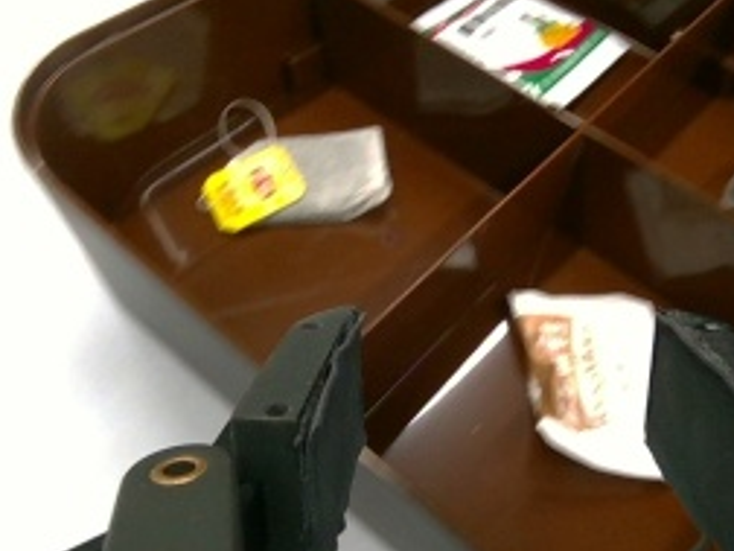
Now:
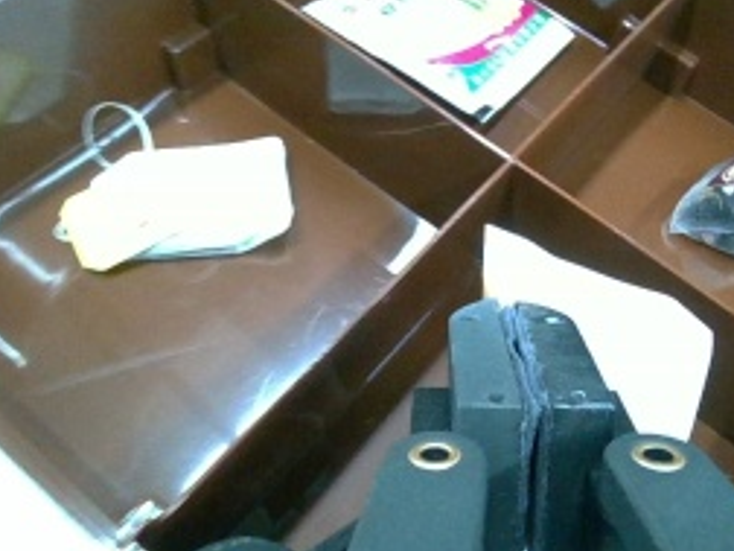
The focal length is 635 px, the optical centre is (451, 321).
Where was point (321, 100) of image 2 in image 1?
[413, 101]
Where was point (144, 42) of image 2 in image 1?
[269, 53]
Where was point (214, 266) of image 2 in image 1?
[325, 232]
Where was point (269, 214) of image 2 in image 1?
[371, 187]
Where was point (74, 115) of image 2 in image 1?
[210, 113]
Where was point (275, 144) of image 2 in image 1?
[376, 131]
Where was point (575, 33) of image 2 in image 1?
[629, 46]
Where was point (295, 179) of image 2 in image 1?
[392, 162]
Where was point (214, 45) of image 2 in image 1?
[324, 57]
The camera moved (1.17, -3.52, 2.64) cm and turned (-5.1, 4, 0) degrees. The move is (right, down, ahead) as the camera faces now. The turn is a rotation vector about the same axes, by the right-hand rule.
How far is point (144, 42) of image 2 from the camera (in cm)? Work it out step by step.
Match in image 1: (269, 53)
Lens distortion: small
With the camera's turn undone = (269, 53) rotated by (5.1, -4, 0) degrees = (211, -24)
Parallax in x = 211 - 144 = 67 px
Pixels from centre = 211 - 451 = -240 px
Depth = (focal length × move right - pixels from centre × move ahead) / parallax = (635 × 1.17 - (-240) × 2.64) / 67 = (742.95 - (-633.6)) / 67 = 1376.55 / 67 = 20.5 cm
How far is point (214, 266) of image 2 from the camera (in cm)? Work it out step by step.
Match in image 1: (325, 232)
Lens distortion: small
With the camera's turn undone = (325, 232) rotated by (5.1, -4, 0) degrees = (276, 171)
Parallax in y = 171 - 266 = -95 px
Pixels from centre = 171 - 321 = -150 px
Depth = (focal length × move down - pixels from centre × move ahead) / parallax = (635 × (-3.52) - (-150) × 2.64) / (-95) = (-2235.2 - (-396)) / (-95) = -1839.2 / (-95) = 19.4 cm
